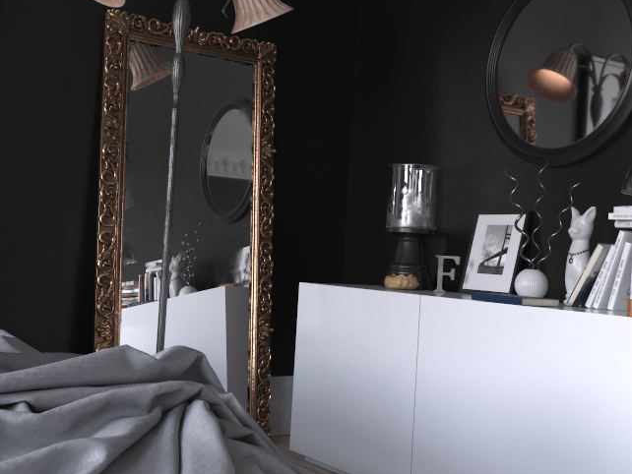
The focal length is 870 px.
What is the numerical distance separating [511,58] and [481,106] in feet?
0.97

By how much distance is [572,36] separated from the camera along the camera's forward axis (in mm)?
3843

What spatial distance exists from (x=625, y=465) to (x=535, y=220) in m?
1.46

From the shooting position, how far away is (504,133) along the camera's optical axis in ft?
13.5

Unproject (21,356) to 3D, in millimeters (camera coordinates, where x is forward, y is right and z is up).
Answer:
(2160, -729, -296)

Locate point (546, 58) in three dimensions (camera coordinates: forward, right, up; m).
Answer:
(3.96, 1.05, 0.81)

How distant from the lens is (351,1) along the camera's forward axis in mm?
5214

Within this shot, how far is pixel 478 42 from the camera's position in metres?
4.37

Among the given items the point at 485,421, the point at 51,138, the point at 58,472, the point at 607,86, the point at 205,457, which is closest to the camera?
the point at 58,472

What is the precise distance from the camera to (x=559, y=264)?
3.87 metres

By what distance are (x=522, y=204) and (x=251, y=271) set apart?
4.88 feet

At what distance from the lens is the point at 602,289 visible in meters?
3.25

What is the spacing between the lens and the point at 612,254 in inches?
127

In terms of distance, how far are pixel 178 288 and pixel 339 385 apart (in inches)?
39.0

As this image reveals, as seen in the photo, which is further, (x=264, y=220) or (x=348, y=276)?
(x=348, y=276)

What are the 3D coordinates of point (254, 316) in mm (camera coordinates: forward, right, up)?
(4668, -329, -423)

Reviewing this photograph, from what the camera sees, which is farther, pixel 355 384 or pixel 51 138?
pixel 51 138

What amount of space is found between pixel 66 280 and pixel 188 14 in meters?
1.43

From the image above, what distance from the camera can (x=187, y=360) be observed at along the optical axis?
2176mm

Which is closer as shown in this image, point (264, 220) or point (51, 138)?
point (51, 138)

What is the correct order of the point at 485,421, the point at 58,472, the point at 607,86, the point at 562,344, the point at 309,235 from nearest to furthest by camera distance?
the point at 58,472 < the point at 562,344 < the point at 485,421 < the point at 607,86 < the point at 309,235

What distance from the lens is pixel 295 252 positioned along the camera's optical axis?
5.02m

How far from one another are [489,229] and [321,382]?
1.09m
